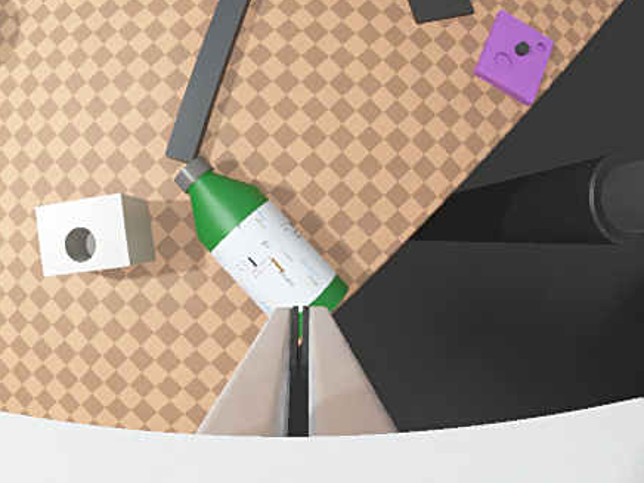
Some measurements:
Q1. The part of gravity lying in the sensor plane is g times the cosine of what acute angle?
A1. 85 deg

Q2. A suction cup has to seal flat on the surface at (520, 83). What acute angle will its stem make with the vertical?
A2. 1 deg

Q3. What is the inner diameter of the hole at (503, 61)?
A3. 19 mm

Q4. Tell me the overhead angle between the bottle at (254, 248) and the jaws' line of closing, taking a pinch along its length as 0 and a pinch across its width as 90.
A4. 49 deg

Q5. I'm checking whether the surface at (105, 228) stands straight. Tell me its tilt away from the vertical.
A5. 90 deg

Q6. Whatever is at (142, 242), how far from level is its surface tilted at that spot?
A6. 90 deg

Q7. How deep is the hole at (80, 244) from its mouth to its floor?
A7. 43 mm

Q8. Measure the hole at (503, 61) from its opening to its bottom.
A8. 5 mm

